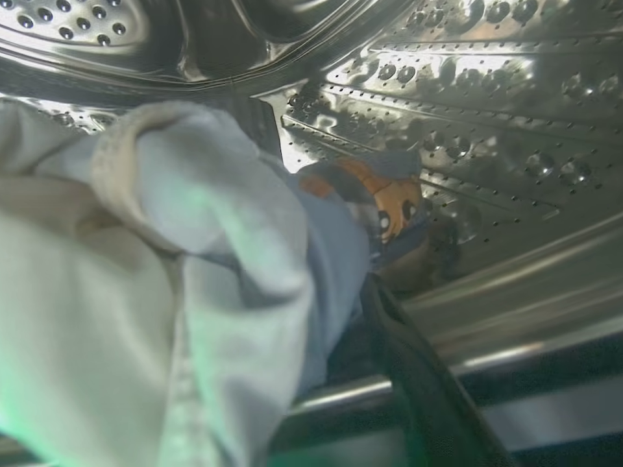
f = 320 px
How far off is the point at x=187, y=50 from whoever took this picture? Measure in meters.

0.268

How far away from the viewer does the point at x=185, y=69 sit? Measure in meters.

0.281

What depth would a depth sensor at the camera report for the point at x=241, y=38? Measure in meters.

0.272

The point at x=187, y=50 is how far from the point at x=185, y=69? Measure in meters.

0.017

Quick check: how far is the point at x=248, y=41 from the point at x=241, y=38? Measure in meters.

0.006

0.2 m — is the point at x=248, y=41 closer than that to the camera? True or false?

False

